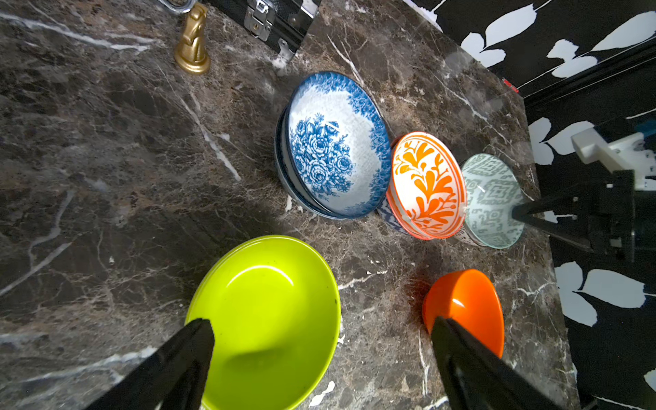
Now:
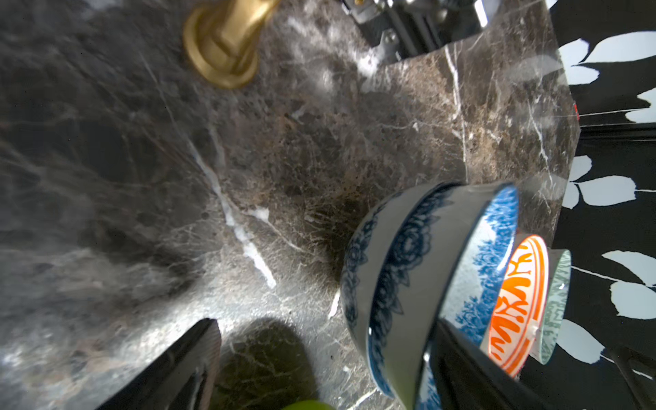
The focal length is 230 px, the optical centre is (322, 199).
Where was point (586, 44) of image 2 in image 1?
[478, 34]
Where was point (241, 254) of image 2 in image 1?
[214, 157]
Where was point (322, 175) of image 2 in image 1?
[260, 119]
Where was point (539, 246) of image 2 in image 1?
[437, 143]
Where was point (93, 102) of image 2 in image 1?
[138, 84]
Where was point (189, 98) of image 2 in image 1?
[179, 81]
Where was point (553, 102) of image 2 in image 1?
[469, 77]
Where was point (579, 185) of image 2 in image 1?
[548, 142]
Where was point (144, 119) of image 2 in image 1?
[159, 90]
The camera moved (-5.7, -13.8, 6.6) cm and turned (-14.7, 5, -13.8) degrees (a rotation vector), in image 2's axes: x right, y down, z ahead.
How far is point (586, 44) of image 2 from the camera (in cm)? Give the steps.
In image 1: (478, 34)
Lens distortion: small, but non-square pixels can throw off triangulation
Depth ≈ 40.3 cm
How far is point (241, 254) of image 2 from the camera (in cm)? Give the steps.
In image 1: (214, 157)
Lens distortion: small
Without the rotation = (214, 157) rotated by (14.7, -5, 13.8) degrees = (199, 56)
Shift in y = 56 − 254 = -198 px
Pixels from centre = 56 − 199 = -143 px
Depth = (focal length × move down − pixels from centre × move ahead) / shift = (230 × (-13.8) − (-143) × 6.6) / (-198) = (-3174 − (-943.8)) / (-198) = -2230.2 / (-198) = 11.3 cm
